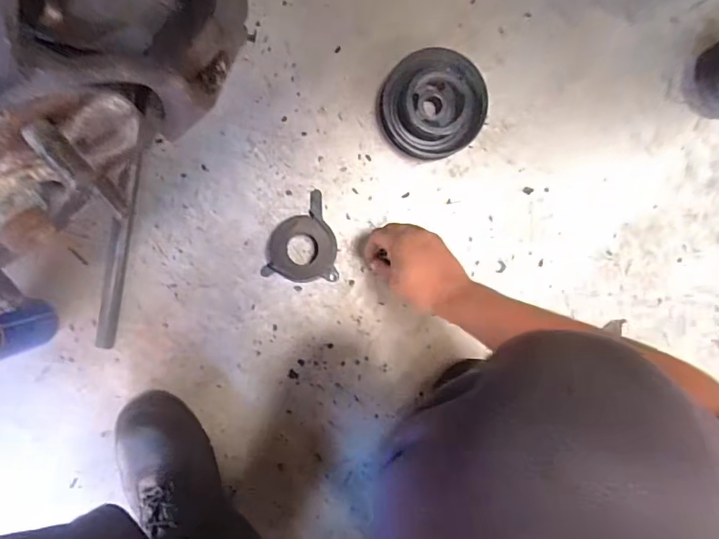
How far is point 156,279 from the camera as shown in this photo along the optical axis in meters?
0.592

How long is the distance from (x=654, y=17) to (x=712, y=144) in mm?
195

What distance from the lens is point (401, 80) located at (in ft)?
1.916

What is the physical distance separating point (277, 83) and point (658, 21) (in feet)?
1.745

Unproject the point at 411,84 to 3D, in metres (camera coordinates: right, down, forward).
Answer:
(0.064, -0.234, 0.570)

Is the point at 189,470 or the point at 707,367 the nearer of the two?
the point at 189,470

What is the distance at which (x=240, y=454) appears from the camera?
620 mm

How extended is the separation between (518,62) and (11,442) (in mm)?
869

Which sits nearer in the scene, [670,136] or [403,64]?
[403,64]

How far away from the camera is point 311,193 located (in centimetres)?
61.0

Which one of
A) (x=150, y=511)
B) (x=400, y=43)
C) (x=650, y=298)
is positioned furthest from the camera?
(x=650, y=298)

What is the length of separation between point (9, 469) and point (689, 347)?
983 millimetres

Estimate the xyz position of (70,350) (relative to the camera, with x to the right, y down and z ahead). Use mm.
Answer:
(-399, 112, 590)

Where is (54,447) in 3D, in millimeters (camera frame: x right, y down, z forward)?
(-427, 250, 597)

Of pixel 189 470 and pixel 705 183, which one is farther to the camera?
pixel 705 183

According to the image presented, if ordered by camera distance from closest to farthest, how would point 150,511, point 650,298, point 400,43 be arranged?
point 150,511 → point 400,43 → point 650,298

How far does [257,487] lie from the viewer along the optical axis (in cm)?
63.0

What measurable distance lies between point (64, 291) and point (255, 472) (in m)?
0.364

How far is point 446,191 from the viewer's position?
0.629 m

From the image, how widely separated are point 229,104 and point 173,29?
432 millimetres

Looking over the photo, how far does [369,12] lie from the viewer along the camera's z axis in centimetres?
59.4

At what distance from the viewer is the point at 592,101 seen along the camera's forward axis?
2.107 ft

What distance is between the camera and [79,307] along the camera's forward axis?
0.587 m
